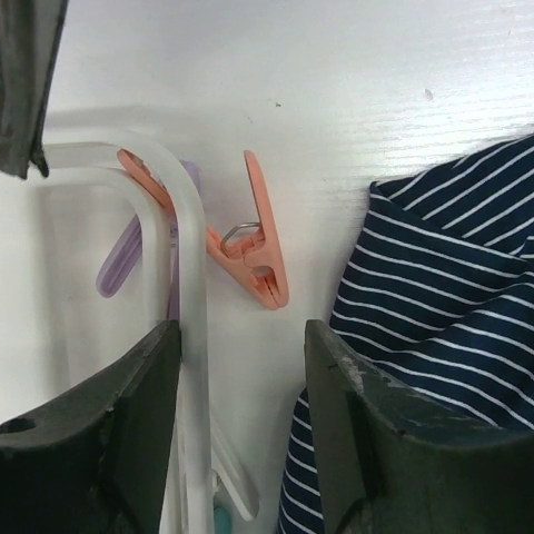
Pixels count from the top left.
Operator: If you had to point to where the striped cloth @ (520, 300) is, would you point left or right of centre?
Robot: Right
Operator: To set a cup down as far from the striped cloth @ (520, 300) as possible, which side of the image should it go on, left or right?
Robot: Left
